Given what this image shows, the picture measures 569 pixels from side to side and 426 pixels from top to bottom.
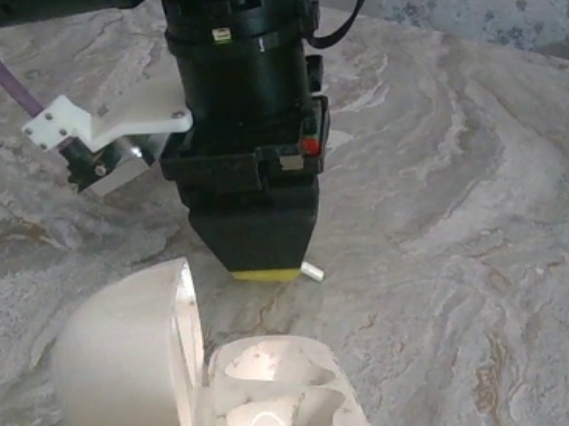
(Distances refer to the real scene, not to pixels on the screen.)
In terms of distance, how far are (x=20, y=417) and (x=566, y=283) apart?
30.8cm

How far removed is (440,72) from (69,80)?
0.312 m

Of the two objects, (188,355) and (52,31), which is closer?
(188,355)

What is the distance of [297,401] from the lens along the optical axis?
3.07 inches

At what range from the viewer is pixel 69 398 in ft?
0.218

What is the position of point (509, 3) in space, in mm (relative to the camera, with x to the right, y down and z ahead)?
(236, -218, 659)

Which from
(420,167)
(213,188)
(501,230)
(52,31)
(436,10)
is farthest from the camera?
(436,10)

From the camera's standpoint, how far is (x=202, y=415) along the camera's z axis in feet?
0.237

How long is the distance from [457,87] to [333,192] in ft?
0.643

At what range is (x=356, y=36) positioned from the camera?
586 mm

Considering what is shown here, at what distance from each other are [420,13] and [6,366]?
57.3cm

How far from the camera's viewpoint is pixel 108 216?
365 mm

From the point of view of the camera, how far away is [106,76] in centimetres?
48.5

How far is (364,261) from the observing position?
1.177ft

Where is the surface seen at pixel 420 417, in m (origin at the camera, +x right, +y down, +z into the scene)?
(0.065, 0.097, 0.283)

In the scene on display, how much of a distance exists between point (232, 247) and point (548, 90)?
0.380 m

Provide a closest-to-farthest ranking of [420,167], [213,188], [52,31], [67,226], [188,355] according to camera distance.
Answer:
[188,355] < [213,188] < [67,226] < [420,167] < [52,31]

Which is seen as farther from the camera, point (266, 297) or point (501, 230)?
point (501, 230)

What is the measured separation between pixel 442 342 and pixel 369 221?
0.098 metres

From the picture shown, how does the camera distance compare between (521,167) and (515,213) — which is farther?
(521,167)

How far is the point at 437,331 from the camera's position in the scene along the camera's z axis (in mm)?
324

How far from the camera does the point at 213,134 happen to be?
0.271m

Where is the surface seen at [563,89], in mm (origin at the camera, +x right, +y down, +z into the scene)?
(248, -109, 552)
